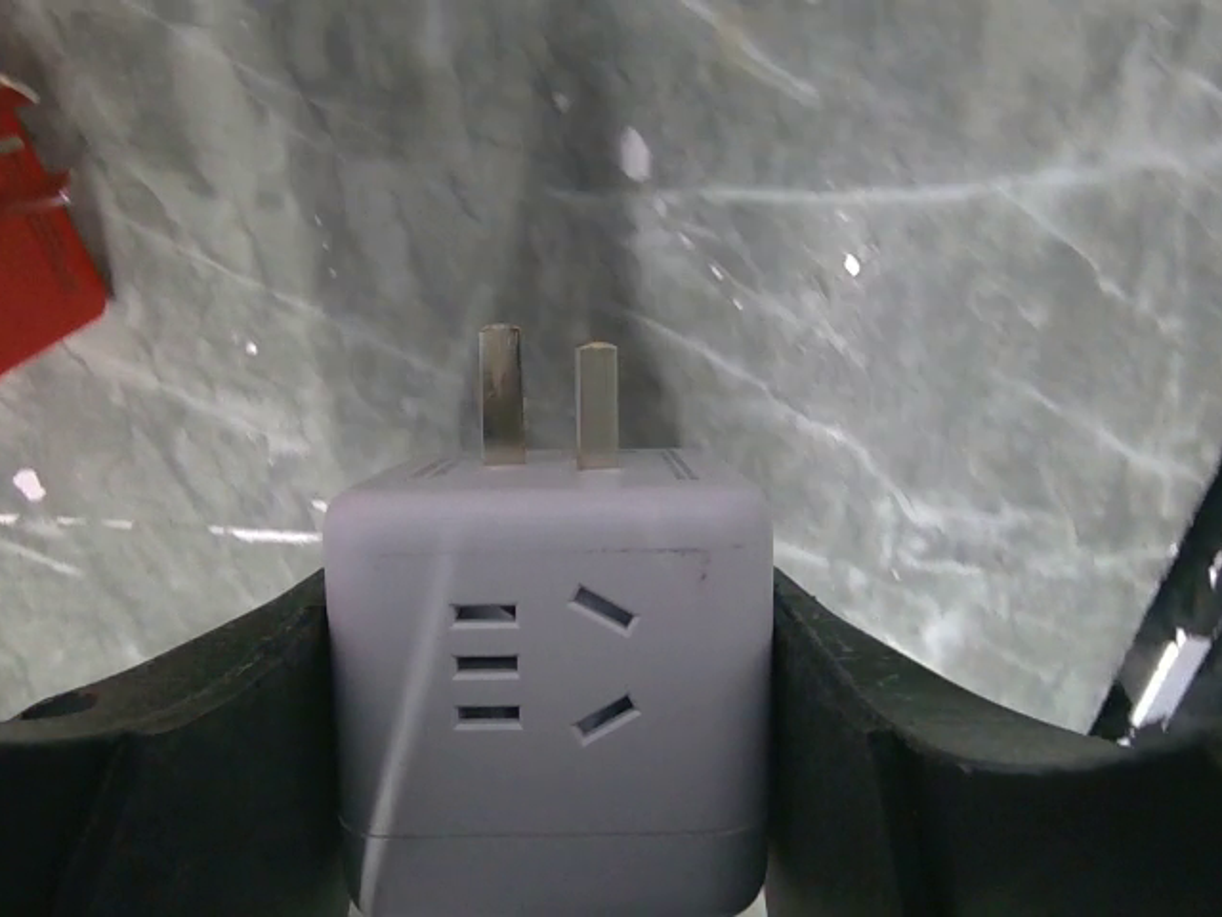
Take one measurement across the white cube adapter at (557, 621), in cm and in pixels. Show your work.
Actual size ≈ 5.3 cm
Opposite edges: (331, 621), (770, 621)
Apparent size = 770 - 331 = 439 px
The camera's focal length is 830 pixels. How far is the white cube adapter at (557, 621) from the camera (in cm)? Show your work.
Distance from the camera = focal length × actual size / apparent size = 830 × 5.3 / 439 = 10.0 cm
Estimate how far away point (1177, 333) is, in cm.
16.4
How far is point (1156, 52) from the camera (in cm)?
14.0
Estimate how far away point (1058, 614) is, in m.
0.20
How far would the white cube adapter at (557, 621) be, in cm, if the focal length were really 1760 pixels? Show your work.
Distance from the camera = focal length × actual size / apparent size = 1760 × 5.3 / 439 = 21.2 cm
